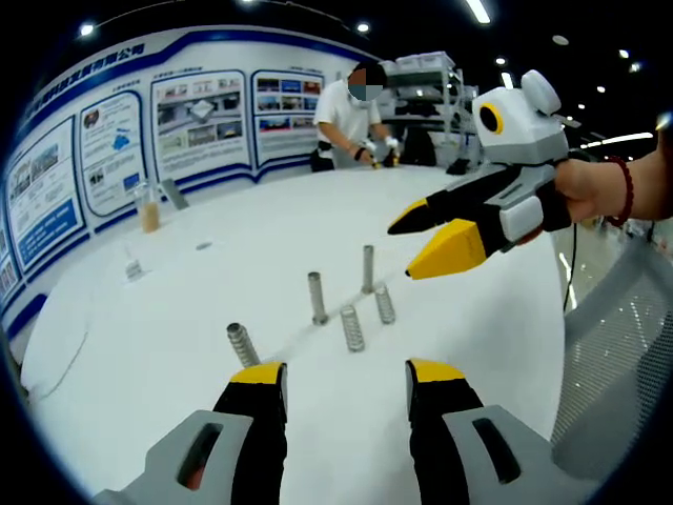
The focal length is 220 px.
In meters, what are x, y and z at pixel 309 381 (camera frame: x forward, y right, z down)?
(0.163, -0.027, 0.102)

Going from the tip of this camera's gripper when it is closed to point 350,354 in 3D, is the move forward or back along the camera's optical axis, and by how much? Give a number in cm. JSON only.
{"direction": "forward", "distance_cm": 7.3}

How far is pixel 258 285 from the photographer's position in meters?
0.287

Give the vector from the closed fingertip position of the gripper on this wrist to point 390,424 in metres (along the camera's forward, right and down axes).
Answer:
(0.010, 0.032, 0.061)

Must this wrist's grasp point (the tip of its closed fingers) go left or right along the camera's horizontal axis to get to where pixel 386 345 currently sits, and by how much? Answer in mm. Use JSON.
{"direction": "right", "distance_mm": 38}

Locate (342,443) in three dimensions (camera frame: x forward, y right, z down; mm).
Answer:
(115, 0, 127)

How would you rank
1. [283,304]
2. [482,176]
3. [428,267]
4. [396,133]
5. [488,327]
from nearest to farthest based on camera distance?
[428,267] < [482,176] < [488,327] < [283,304] < [396,133]

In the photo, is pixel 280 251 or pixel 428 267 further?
pixel 280 251

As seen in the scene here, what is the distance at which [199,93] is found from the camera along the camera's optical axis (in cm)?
128.8

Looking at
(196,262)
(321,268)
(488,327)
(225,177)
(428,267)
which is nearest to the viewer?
(428,267)

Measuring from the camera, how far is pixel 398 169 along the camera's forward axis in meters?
1.332

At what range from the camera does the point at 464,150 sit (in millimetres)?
2173

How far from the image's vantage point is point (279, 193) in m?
0.817

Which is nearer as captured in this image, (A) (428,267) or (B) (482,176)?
(A) (428,267)

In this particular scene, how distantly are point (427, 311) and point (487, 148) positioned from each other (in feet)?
0.589

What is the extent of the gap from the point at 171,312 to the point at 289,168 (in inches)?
94.39

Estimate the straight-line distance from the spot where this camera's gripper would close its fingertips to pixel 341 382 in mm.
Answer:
64

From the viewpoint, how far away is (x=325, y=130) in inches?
48.56

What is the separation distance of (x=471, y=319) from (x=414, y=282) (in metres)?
0.091

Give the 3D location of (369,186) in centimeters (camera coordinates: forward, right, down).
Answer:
(83.2, 10.7, -27.6)

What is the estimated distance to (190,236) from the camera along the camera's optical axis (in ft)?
1.566

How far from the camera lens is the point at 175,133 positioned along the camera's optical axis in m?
1.313

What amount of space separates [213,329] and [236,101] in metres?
2.277

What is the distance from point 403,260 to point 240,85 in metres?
2.336

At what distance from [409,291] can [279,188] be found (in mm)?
803

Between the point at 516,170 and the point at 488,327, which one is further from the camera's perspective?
the point at 488,327

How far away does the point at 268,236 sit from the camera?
435 millimetres
